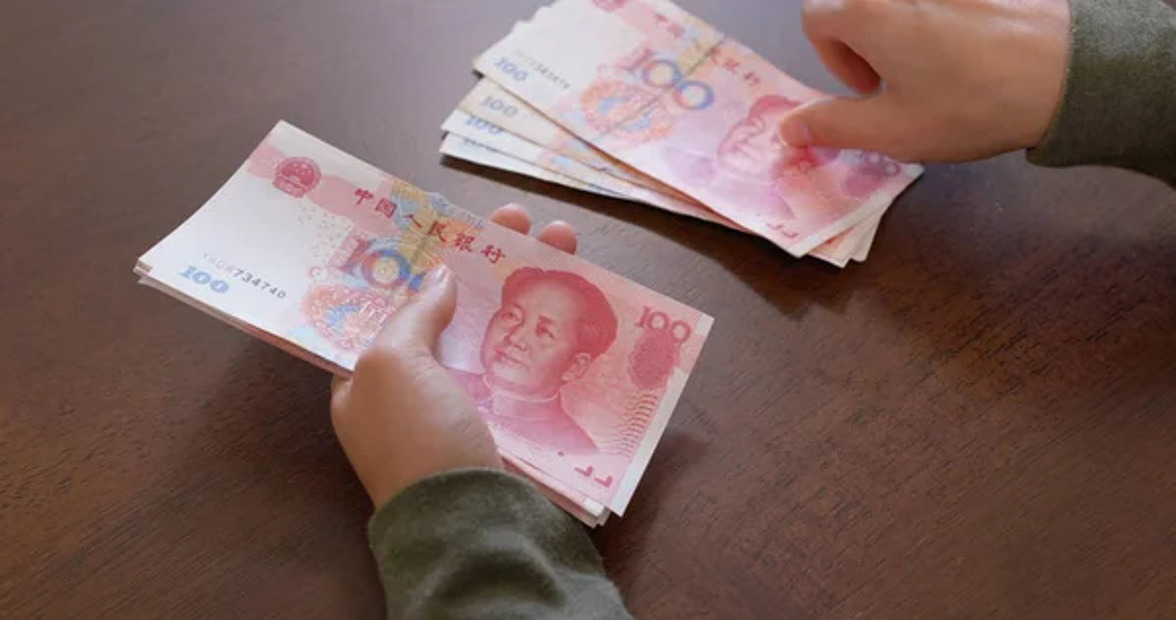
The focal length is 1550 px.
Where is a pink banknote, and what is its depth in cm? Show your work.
Pixel: (502, 336)
Edge pixels: (204, 206), (675, 403)
Size in pixels = sqrt((675 - 204)**2 + (403 - 206)**2) = 511 px
Actual size ~ 14.8 cm
Depth = focal length * actual size / size in pixels = 1550 * 14.8 / 511 = 44.9 cm
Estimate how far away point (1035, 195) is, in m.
0.49
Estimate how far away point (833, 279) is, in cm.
47.3
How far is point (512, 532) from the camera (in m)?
0.40
